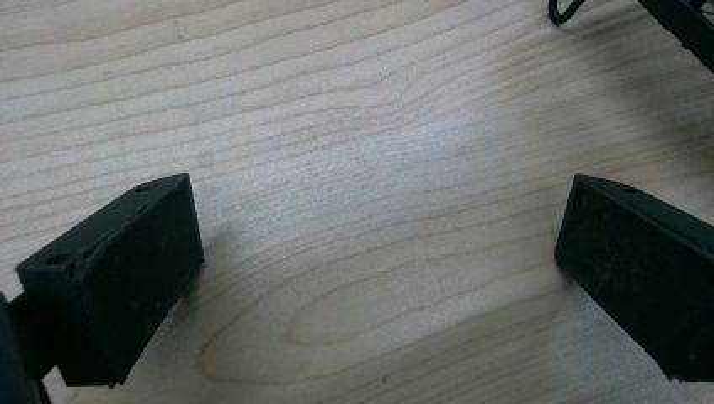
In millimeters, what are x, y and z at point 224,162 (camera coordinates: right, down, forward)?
(-44, -13, 122)

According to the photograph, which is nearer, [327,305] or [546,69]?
[327,305]

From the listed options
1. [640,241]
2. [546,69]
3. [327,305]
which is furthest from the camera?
[546,69]

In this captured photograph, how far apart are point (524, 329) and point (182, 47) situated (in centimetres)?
14.8

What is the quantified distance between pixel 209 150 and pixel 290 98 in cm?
3.3

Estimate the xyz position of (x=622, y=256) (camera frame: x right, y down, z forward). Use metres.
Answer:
(0.055, 0.011, 0.074)

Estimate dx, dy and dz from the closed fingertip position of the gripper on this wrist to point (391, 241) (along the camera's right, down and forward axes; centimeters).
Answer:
(0.1, 0.6, 0.3)

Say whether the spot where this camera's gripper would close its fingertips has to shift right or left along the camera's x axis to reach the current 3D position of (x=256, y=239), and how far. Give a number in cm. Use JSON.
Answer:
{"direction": "left", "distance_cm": 4.2}

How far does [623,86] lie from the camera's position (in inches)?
5.17

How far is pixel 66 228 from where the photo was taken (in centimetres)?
11.6

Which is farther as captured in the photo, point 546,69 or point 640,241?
point 546,69

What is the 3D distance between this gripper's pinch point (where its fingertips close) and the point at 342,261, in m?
0.02

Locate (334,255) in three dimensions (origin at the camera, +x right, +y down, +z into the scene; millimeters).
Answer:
(-7, 17, 114)

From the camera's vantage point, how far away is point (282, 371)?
0.10 m

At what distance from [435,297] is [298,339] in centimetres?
4.3

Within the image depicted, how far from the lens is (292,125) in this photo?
12.5cm

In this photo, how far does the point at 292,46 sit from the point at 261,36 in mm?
12

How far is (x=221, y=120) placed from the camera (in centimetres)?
12.5

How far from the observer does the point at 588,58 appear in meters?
0.14

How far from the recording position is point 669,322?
0.215 ft

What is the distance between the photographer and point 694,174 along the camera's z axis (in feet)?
0.40

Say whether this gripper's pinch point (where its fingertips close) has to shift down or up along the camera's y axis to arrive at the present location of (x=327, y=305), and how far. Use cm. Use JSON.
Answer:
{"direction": "down", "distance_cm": 2.5}

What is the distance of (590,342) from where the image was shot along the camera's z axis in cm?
10.7

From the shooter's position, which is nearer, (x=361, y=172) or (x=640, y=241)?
(x=640, y=241)

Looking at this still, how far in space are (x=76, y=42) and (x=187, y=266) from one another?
104mm

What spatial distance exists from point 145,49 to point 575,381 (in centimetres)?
17.6

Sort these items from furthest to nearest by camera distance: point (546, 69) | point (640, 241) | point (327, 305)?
point (546, 69) > point (327, 305) > point (640, 241)
